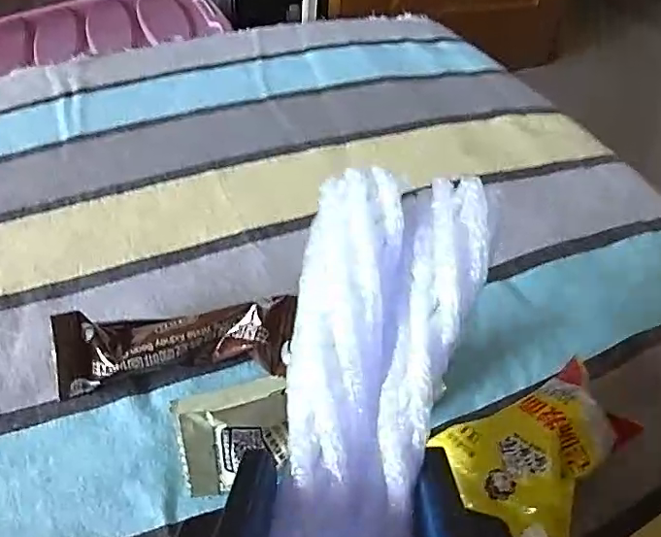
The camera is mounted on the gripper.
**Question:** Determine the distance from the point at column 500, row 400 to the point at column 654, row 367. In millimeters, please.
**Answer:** 65 mm.

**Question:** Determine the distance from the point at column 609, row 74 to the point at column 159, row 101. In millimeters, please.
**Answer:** 1752 mm.

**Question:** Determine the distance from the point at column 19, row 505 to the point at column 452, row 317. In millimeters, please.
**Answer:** 126 mm.

